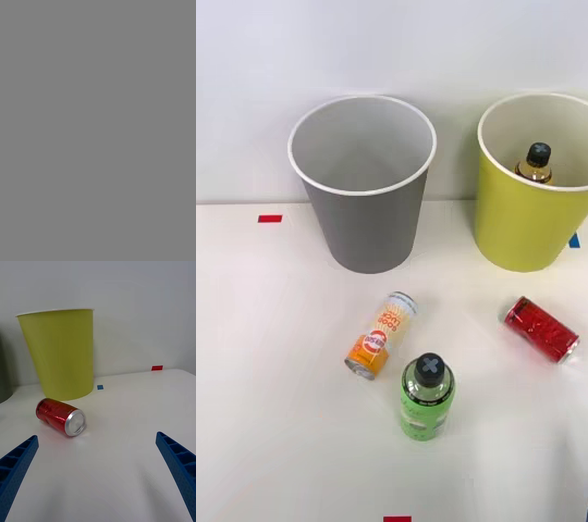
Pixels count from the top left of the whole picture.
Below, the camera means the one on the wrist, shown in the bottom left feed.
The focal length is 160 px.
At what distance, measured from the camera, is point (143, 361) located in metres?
0.62

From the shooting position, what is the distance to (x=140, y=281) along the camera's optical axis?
49.9 centimetres

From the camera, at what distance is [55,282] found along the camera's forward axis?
1.560 feet

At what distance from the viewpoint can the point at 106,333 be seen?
55.7cm

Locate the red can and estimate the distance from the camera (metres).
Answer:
(62,416), 0.294 metres

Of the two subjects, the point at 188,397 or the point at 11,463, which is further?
the point at 188,397

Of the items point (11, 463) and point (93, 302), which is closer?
point (11, 463)

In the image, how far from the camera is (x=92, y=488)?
0.21 m

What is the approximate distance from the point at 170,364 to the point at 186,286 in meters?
0.27

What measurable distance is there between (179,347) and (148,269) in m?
0.29

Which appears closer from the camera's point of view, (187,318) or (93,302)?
(93,302)

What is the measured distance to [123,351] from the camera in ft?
1.94

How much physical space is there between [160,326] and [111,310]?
18.7 cm

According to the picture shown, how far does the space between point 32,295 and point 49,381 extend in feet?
0.91

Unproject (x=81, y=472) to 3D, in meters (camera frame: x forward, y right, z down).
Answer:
(0.232, -0.023, 0.118)

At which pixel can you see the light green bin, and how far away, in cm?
(60, 355), 39.3 cm

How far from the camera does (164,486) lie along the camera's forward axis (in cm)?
20.2

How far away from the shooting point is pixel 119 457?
9.92 inches

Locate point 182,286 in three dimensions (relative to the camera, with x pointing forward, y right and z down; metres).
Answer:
(0.520, 0.280, -0.345)
